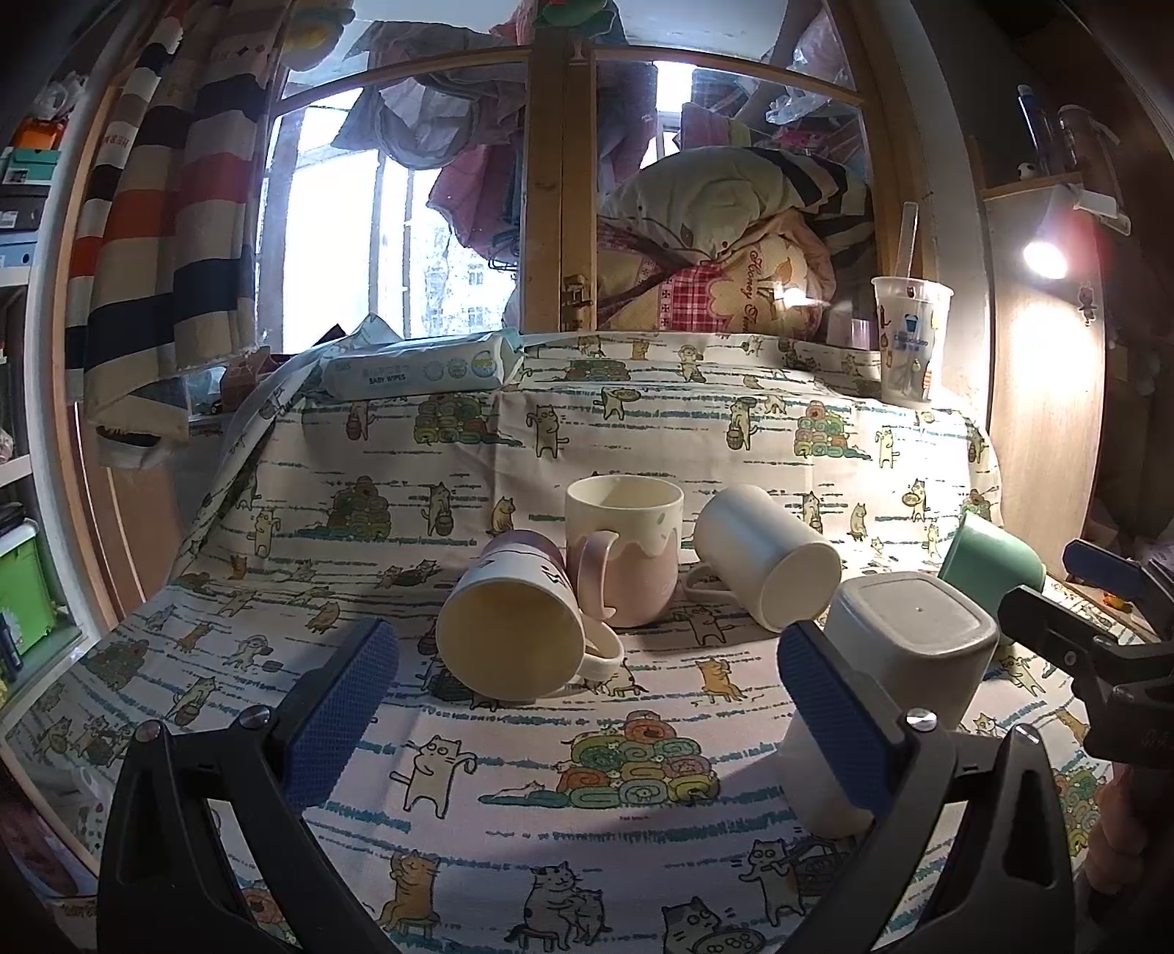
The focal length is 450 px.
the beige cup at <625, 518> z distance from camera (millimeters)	277
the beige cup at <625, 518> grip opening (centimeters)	7
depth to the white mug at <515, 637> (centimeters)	23
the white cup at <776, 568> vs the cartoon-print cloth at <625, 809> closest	cartoon-print cloth
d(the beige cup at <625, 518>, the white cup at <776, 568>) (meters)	0.10
